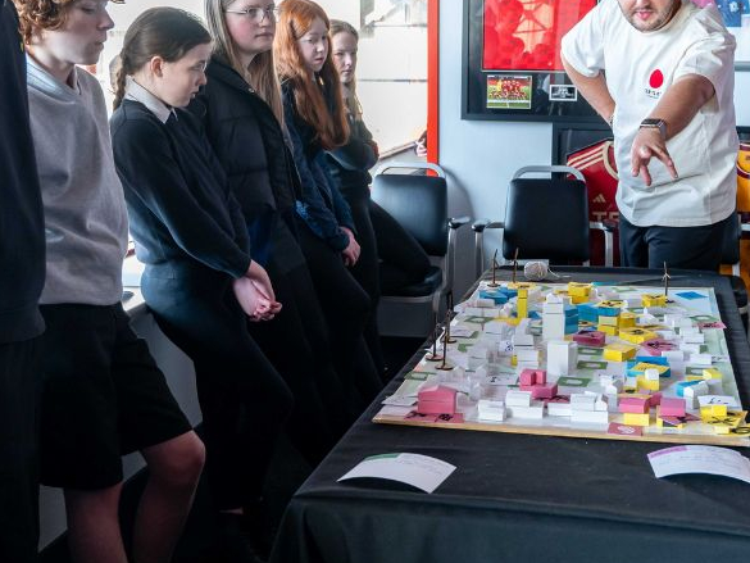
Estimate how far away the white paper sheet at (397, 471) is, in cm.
141.1
